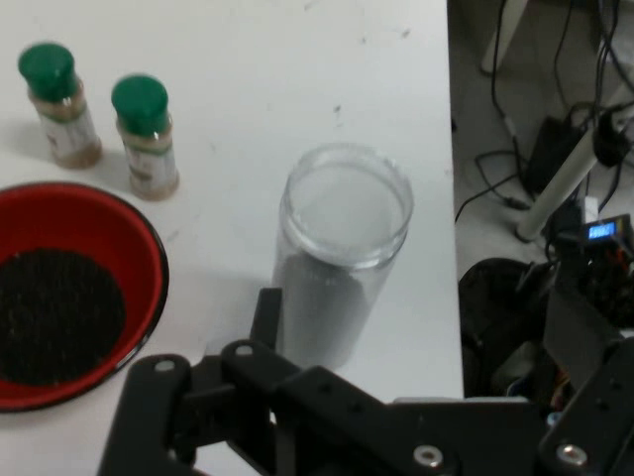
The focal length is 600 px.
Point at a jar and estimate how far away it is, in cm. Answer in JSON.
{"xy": [342, 249], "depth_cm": 27.2}
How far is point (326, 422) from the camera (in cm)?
10.7
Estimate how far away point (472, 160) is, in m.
1.235
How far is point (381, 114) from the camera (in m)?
0.555
